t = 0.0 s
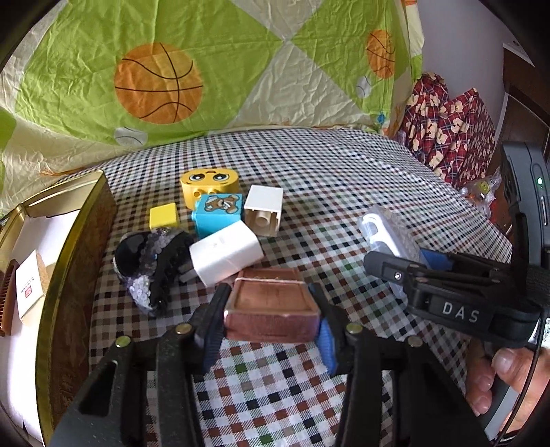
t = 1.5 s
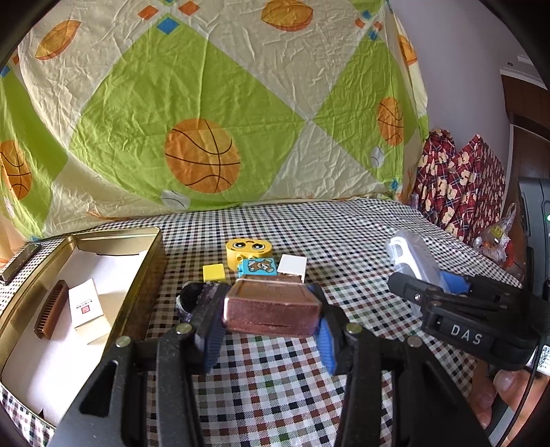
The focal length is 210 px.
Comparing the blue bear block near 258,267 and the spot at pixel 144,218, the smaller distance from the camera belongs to the blue bear block near 258,267.
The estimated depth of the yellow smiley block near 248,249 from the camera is 26.9 cm.
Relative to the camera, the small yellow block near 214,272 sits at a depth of 22.7 cm.
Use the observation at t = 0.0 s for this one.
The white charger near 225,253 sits 13.2 cm from the camera.
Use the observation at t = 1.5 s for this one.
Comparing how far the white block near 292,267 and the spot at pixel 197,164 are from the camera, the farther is the spot at pixel 197,164.
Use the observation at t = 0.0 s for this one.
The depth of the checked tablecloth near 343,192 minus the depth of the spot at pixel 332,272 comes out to 9.4 cm.
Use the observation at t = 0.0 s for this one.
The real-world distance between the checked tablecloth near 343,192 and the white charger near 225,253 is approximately 19.4 cm.
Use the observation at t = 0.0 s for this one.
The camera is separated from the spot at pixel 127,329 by 11.4 cm.
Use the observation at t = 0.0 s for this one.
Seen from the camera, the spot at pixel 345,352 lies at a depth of 6.7 cm.
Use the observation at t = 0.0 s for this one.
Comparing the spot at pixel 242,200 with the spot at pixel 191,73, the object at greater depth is the spot at pixel 191,73.
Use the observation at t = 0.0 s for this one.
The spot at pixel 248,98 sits 33.9 cm from the camera.
